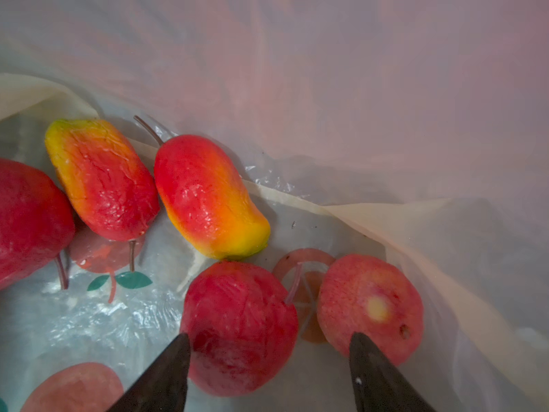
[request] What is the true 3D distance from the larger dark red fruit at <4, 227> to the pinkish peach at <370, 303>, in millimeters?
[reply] It comes to 178 mm.
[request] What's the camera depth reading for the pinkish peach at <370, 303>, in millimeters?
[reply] Its depth is about 124 mm.
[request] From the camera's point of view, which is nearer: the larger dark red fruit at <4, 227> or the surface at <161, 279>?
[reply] The larger dark red fruit at <4, 227>, it seems.
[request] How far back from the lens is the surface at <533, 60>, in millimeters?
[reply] I'd say 274 mm.
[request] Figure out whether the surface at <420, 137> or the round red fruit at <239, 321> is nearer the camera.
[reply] The round red fruit at <239, 321>, I think.
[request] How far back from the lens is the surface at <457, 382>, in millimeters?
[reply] Close to 174 mm.
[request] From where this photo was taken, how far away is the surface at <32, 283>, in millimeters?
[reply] It's 126 mm away.
